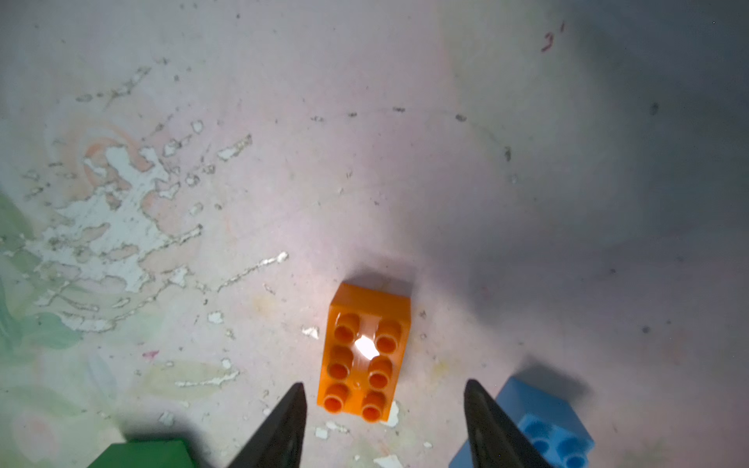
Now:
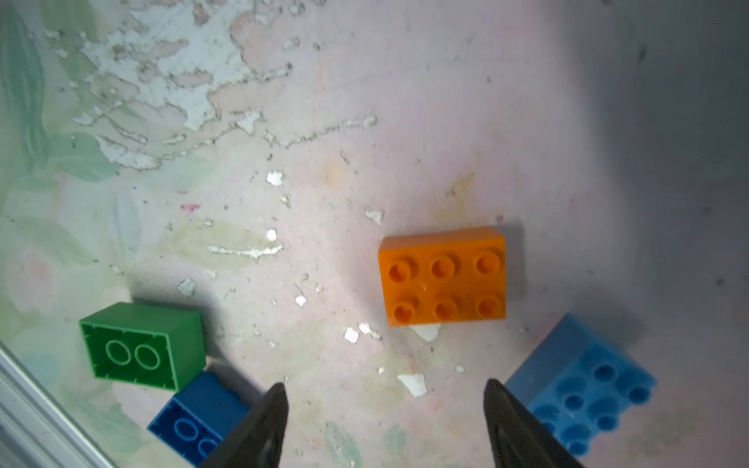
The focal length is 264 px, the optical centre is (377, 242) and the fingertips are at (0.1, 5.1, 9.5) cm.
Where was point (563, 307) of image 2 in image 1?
[504, 378]
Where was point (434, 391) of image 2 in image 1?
[410, 466]
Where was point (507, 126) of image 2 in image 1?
[405, 237]
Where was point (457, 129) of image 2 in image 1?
[361, 248]
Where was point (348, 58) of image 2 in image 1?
[248, 211]
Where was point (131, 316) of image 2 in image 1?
[127, 455]
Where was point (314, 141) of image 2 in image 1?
[239, 282]
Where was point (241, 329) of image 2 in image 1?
[224, 444]
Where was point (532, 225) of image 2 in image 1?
[454, 314]
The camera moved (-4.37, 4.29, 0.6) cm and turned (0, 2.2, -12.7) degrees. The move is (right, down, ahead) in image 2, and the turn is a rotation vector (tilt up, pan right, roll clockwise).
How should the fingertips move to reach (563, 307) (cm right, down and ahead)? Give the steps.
Match in image 1: (504, 378)
Lens distortion: small
With the camera's turn undone = (504, 378) rotated by (0, -2.2, 12.7) degrees = (460, 399)
Shift in x = 460 - 563 = -103 px
Pixels from centre = 460 - 377 = 83 px
Depth = (focal length · move right - pixels from centre · move ahead) / shift = (264 · (-4.37) - 83 · 0.6) / (-103) = (-1153.68 - 49.8) / (-103) = -1203.48 / (-103) = 11.7 cm
Right of the camera ≈ 8.3 cm
Down from the camera ≈ 2.7 cm
From the fingertips = (right, down, depth) - fingertips = (8.3, 2.7, 11.7) - (0.1, 5.1, 9.5) = (8.2, -2.4, 2.2) cm
Between the fingers? no
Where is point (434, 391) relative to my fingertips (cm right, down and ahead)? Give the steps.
Match in image 1: (410, 466)
Lens distortion: small
With the camera's turn undone = (410, 466) rotated by (0, -2.2, 12.7) degrees = (350, 467)
Shift in x = 350 - 434 = -84 px
Pixels from centre = 350 - 377 = -27 px
Depth = (focal length · move right - pixels from centre · move ahead) / shift = (264 · (-4.37) - (-27) · 0.6) / (-84) = (-1153.68 - (-16.2)) / (-84) = -1137.48 / (-84) = 13.5 cm
Right of the camera ≈ 2.9 cm
Down from the camera ≈ 7.1 cm
From the fingertips = (right, down, depth) - fingertips = (2.9, 7.1, 13.5) - (0.1, 5.1, 9.5) = (2.8, 2.0, 4.0) cm
Between the fingers? no
